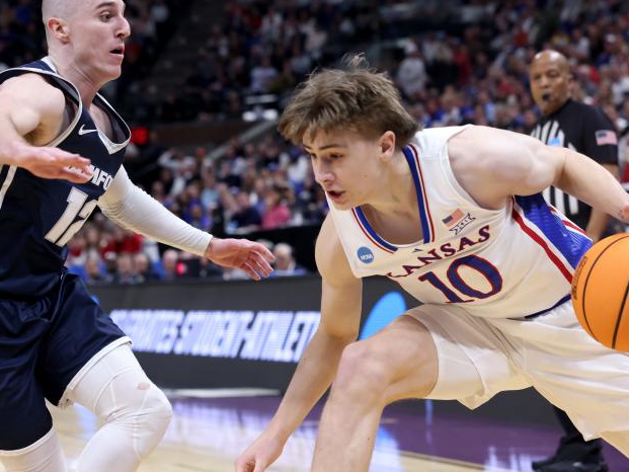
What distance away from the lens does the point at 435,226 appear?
10.2ft

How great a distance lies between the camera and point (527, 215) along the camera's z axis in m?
3.32

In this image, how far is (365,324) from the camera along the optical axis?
8296mm

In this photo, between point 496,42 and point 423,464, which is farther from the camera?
point 496,42

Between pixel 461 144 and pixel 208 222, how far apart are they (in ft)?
41.8

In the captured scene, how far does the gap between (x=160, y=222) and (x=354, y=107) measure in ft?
4.50

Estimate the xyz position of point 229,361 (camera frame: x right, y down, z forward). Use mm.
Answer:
(-768, 1131, 9830)

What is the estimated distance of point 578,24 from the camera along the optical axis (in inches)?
661

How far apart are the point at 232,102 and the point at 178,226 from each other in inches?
719

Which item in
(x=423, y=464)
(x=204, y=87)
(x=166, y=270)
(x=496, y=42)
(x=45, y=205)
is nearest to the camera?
(x=45, y=205)

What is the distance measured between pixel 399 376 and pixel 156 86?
21.8 metres

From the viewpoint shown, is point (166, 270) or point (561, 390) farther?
point (166, 270)

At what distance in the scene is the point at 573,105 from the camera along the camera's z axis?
5489 millimetres

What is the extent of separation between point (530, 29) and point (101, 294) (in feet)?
29.1

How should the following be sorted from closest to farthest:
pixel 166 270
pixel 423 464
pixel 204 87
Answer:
pixel 423 464 < pixel 166 270 < pixel 204 87

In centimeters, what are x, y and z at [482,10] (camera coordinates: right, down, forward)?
(307, -412, 1967)

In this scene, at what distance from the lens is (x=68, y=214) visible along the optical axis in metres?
3.59

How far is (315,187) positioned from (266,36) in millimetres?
9568

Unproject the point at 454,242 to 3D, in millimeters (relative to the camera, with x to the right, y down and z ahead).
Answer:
(406, 19, 3132)

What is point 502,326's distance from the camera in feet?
10.9

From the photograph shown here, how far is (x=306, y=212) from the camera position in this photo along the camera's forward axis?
13665 mm

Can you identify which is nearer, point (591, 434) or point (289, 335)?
point (591, 434)

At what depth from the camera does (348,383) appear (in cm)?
298
